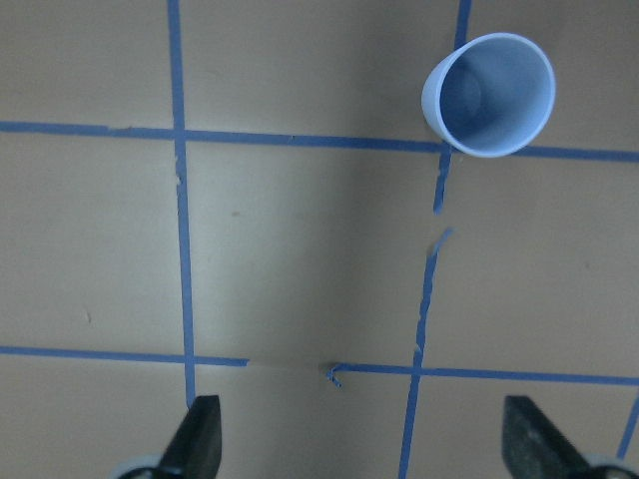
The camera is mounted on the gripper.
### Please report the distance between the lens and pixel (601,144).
0.416 m

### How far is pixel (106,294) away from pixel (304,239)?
0.211 m

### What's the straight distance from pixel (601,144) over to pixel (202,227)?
0.376 m

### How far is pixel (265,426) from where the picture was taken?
0.517 m

